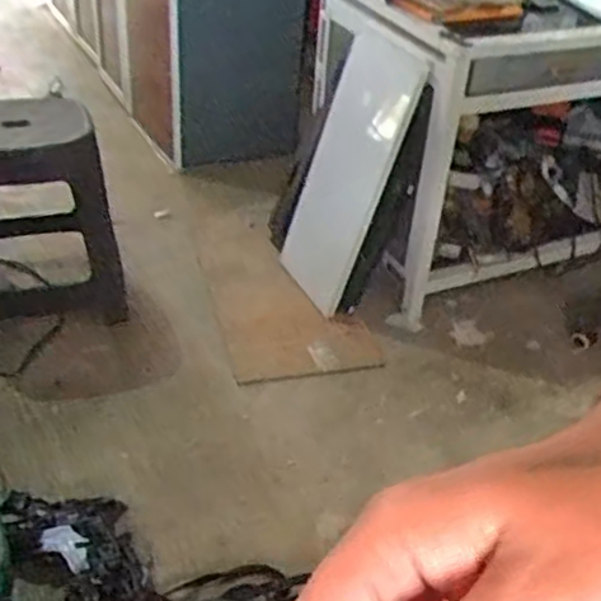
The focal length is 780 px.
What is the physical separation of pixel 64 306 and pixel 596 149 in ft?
5.048

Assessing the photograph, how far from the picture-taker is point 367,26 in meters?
1.847

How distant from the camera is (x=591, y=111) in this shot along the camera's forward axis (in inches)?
89.14

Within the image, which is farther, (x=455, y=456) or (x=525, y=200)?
(x=525, y=200)

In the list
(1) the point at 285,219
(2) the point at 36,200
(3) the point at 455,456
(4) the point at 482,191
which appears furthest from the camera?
(1) the point at 285,219

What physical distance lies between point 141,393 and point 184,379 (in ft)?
0.331

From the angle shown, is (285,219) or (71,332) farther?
(285,219)

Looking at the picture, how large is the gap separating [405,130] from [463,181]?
12.97 inches

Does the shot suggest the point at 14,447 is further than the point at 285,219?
No

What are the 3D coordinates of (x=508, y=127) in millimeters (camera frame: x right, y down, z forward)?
(584, -483, 2196)

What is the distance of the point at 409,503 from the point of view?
22.1 centimetres

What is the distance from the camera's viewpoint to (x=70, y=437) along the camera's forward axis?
61.40 inches

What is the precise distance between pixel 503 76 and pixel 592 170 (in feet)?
2.297

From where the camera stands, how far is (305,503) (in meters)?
1.525

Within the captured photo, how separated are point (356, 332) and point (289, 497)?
542 mm

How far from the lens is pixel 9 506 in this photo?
1.409 metres

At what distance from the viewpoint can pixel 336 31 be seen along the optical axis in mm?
2063

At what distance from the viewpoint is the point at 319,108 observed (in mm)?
2132

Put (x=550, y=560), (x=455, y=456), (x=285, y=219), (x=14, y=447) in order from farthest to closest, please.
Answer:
(x=285, y=219) → (x=455, y=456) → (x=14, y=447) → (x=550, y=560)

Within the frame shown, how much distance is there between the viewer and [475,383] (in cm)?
181.9

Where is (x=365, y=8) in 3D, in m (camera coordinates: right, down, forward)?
(0.148, -0.658, 1.805)

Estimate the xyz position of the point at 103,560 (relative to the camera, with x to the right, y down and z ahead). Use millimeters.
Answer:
(-338, 447, 1331)

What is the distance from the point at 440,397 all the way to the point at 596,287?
638 millimetres
